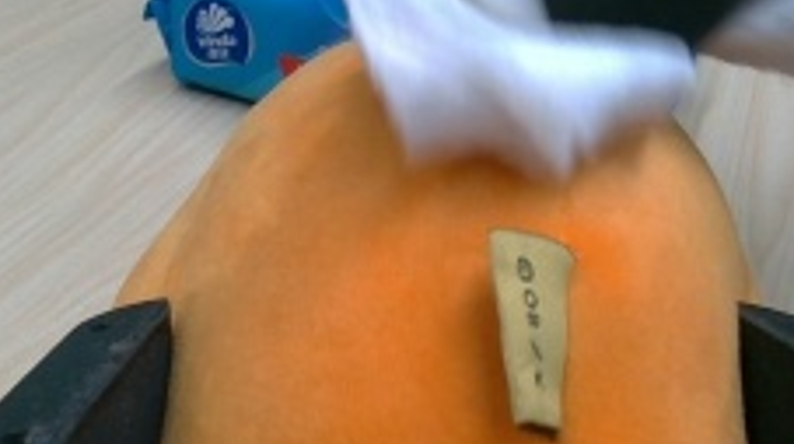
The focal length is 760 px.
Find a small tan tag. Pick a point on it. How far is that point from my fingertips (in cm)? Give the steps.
Where the fingertips would meet: at (438, 348), depth ≈ 11.4 cm
Small tan tag: at (533, 330), depth ≈ 7.3 cm
Ahead = object depth − fingertip depth = 7.3 − 11.4 = -4.1 cm
Right of the fingertips ≈ 0.6 cm
Down from the fingertips ≈ -0.4 cm
Total distance = √(ahead² + right² + down²) = √((-4.1)² + 0.6² + (-0.4)²) = 4.2 cm
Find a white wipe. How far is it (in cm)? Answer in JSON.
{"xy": [508, 36], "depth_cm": 8.1}
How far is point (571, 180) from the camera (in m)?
0.079
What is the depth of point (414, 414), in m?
0.073
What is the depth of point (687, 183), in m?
0.086
